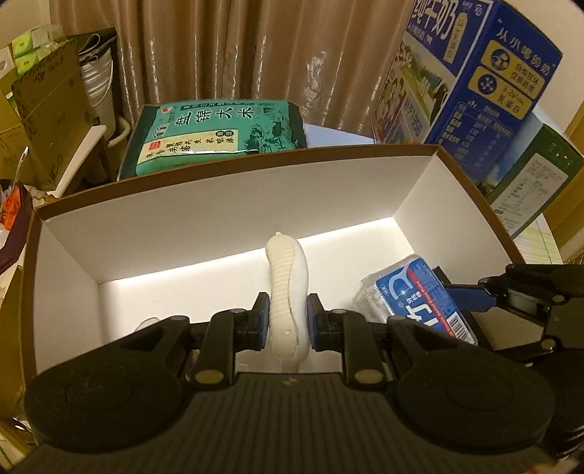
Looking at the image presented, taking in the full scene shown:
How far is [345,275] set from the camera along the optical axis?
0.26 m

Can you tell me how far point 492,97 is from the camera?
16.5 cm

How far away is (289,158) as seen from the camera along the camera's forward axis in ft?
0.58

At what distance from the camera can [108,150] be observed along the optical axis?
0.94 meters

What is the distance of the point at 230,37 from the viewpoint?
0.85 meters

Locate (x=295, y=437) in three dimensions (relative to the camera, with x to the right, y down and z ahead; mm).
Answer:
(1, 40, 42)

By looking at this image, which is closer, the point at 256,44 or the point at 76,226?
the point at 76,226

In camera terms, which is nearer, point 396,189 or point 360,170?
point 360,170

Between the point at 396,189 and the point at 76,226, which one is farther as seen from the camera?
the point at 396,189

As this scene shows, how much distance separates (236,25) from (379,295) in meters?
1.09

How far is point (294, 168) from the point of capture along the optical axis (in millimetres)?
183

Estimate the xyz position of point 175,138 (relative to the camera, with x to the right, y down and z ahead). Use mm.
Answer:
(-127, -105, 271)

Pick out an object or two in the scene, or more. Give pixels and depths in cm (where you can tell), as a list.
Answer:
- tall blue milk carton (471, 73): 15.6 cm
- green rice bag (219, 135): 27.3 cm
- green carton (529, 182)

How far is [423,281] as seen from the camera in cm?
15.4

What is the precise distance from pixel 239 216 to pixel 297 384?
15.8 cm

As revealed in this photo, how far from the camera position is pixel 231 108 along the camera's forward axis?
30.6 cm

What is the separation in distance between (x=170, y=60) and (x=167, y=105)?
0.96m

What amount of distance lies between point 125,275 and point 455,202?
0.31 metres
